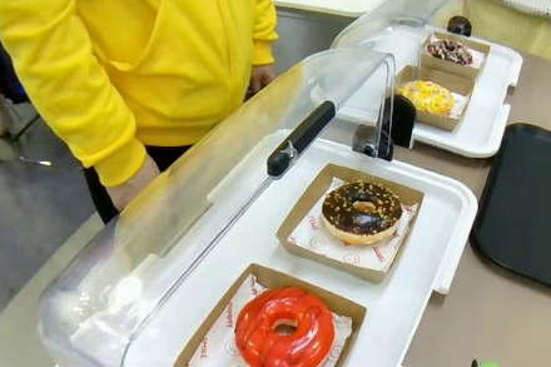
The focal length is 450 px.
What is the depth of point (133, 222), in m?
0.306
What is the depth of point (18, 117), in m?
2.379
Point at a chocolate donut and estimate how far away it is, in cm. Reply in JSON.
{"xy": [362, 212], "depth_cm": 52.2}
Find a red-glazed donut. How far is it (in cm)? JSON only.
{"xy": [276, 355], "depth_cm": 38.9}
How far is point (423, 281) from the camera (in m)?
0.487
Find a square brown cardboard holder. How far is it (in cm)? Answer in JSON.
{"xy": [408, 196], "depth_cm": 55.5}
